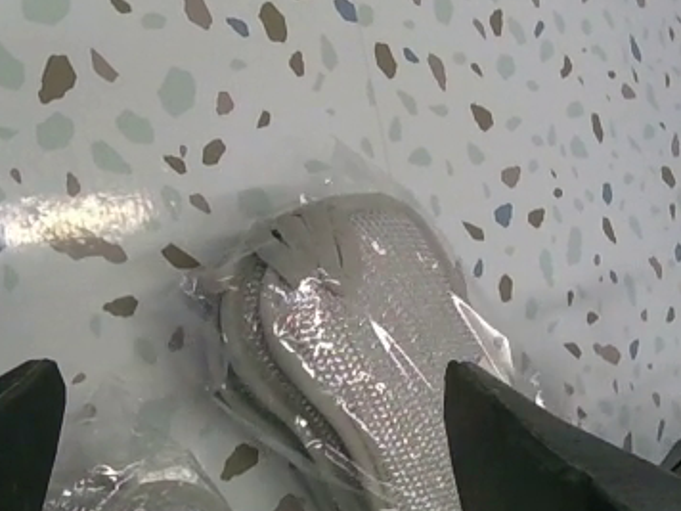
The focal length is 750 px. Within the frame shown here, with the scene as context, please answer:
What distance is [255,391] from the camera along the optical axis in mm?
247

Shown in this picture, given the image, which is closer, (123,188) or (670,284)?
(123,188)

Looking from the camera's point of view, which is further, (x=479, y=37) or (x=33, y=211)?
(x=479, y=37)

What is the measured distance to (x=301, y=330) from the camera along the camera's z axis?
0.801 ft

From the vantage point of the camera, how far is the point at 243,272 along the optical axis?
0.819 feet

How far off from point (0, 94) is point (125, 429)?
0.122 metres

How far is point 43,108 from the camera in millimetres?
253

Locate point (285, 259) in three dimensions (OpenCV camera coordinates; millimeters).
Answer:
(-19, 1, 250)

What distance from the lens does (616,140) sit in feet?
1.734

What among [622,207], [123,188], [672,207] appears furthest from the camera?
[672,207]

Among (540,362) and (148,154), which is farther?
(540,362)

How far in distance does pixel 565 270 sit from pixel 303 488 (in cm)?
23.2

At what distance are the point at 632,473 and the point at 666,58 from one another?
59.3cm

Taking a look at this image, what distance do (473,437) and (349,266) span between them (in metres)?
0.141

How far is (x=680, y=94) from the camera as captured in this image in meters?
0.613

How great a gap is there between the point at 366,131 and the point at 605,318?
0.218m

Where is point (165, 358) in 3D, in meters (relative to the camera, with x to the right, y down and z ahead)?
(-0.065, 0.038, 0.271)

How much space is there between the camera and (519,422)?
0.109 metres

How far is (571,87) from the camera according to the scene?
1.639 ft

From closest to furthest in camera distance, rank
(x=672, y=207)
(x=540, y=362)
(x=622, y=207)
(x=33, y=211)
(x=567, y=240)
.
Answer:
1. (x=33, y=211)
2. (x=540, y=362)
3. (x=567, y=240)
4. (x=622, y=207)
5. (x=672, y=207)

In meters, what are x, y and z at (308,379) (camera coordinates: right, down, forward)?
(-0.011, 0.040, 0.242)

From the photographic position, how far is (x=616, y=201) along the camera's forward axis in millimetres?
514

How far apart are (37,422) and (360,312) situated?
0.482 feet
